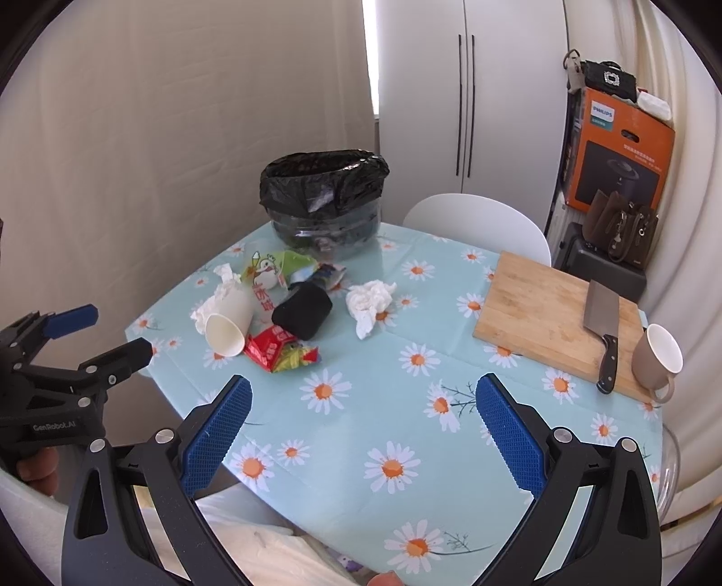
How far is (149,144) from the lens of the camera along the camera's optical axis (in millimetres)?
483

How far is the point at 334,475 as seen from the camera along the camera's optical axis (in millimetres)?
257

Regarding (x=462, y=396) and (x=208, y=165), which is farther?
(x=208, y=165)

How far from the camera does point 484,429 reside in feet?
0.921

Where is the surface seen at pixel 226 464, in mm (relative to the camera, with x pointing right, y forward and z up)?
(-160, 262, -197)

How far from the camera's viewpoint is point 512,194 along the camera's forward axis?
1.193m

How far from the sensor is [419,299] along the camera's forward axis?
1.491 feet

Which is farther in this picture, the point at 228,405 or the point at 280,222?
the point at 280,222

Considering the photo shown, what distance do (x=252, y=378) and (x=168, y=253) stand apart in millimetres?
570

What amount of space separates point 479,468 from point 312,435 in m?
0.196

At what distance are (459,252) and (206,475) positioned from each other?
0.577 m

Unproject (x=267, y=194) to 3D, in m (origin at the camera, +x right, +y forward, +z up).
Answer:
(-0.168, 0.459, 0.191)

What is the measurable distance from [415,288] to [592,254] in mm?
772

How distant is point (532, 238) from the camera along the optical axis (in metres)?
0.529

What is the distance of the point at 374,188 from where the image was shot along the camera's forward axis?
45.6cm

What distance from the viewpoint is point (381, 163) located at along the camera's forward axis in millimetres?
457

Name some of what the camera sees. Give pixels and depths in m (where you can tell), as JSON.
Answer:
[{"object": "wooden cutting board", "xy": [542, 316], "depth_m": 0.382}, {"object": "beige mug", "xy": [657, 359]}, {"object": "white chair", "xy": [479, 221], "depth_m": 0.613}, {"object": "cleaver", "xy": [603, 325]}]

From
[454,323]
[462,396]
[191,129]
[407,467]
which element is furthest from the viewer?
[191,129]
